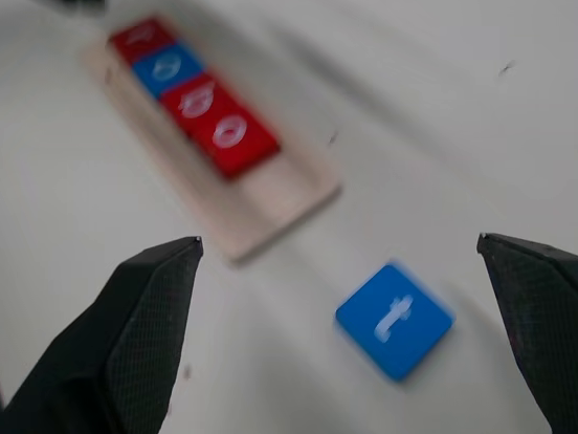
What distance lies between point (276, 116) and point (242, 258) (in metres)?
0.081

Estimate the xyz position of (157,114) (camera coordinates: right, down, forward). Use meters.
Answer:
(-0.069, -0.054, 0.219)

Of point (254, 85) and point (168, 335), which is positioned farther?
point (254, 85)

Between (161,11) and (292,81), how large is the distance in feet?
0.358

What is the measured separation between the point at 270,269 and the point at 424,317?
2.58 inches

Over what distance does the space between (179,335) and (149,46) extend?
0.201 metres

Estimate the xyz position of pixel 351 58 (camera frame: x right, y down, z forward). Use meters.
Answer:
(0.036, -0.093, 0.240)

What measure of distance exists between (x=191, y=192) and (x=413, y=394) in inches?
5.03

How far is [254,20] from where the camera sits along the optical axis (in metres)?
0.262

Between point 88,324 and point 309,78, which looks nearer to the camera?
point 88,324

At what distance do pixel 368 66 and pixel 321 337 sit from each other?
0.156 metres

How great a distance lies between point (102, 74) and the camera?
0.788 feet

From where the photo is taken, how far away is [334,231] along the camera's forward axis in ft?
0.605

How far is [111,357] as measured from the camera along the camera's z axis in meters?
0.058

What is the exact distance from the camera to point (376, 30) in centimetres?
25.1

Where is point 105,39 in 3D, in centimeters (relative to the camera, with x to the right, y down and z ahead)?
(-11.4, -11.1, 25.7)

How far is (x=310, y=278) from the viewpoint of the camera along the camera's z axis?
174mm

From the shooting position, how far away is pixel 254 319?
0.545ft

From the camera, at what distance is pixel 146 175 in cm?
20.9

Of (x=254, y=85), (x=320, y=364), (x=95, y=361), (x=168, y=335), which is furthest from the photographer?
(x=254, y=85)

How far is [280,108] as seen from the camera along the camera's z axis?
22.2 cm

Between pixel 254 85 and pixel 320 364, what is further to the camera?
pixel 254 85

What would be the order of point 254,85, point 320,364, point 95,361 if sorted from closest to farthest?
point 95,361
point 320,364
point 254,85
